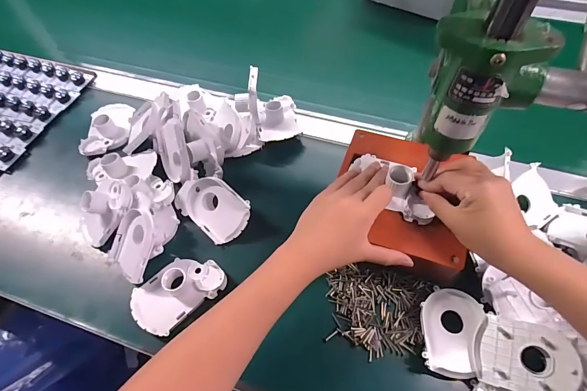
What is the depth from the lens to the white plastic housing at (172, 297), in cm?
38.6
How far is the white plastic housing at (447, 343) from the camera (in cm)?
35.2
